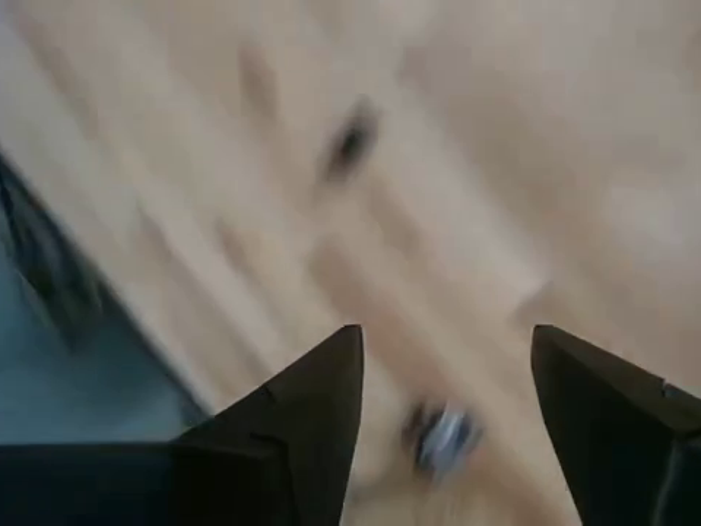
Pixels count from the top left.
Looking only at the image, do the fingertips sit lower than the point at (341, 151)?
yes
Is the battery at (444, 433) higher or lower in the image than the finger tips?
lower
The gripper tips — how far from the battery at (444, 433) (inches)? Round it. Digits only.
9
